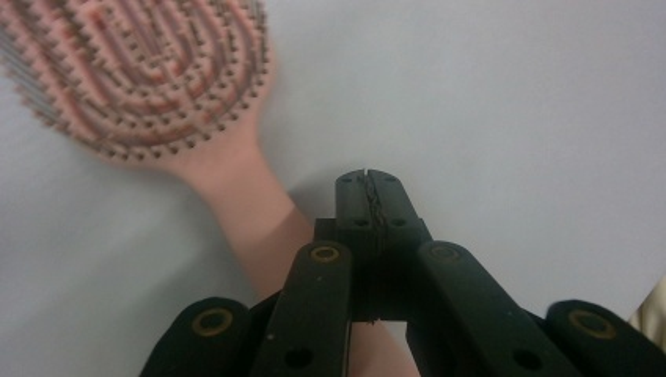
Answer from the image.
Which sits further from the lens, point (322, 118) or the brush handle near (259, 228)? point (322, 118)
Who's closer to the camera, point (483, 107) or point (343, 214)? point (343, 214)
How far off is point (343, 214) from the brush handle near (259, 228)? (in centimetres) 2.5 cm
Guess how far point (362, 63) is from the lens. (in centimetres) 13.1 cm
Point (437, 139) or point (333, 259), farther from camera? point (437, 139)
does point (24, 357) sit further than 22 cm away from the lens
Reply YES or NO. NO
